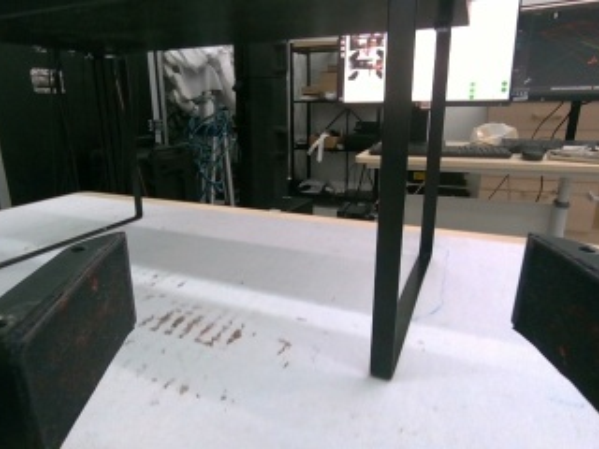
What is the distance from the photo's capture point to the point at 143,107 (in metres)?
2.394

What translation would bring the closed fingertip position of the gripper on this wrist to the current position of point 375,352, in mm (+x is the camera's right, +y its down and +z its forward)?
(36, 62, 106)

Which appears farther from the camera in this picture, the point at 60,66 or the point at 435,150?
the point at 60,66

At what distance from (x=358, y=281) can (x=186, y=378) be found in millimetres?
167

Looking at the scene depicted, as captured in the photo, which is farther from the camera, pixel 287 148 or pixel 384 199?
pixel 287 148

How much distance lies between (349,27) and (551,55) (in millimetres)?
1349

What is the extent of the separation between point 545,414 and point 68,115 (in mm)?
2225

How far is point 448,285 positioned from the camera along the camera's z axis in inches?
13.22

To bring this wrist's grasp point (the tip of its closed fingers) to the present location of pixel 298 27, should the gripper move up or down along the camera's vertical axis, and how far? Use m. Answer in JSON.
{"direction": "up", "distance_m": 0.171}

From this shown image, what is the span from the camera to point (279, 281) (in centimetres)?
34.4

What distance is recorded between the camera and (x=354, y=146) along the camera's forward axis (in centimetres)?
302.3

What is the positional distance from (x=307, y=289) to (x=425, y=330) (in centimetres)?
9.7

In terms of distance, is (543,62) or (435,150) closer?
(435,150)

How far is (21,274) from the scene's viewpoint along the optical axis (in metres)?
0.354

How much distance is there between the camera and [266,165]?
2.546 metres

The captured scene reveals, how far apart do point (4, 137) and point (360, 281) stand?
194.4 centimetres

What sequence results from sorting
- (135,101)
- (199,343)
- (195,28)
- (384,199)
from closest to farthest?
(384,199) < (199,343) < (195,28) < (135,101)

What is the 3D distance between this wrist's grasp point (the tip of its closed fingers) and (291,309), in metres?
0.193

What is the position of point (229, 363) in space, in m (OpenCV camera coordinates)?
(-0.041, 0.081, 0.234)

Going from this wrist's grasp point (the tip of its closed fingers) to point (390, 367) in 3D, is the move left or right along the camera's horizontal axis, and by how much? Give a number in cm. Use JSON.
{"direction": "right", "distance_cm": 4.4}

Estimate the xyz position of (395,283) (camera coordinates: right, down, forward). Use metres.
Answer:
(0.048, 0.029, 0.203)

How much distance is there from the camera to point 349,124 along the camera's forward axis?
324.0 centimetres

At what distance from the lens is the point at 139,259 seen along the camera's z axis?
15.36 inches

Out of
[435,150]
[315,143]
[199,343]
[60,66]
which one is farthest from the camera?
[315,143]

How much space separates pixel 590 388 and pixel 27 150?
2178 mm

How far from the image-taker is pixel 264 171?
2554 mm

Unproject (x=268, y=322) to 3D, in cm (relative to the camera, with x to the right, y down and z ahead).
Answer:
(-2.1, 6.8, 27.9)
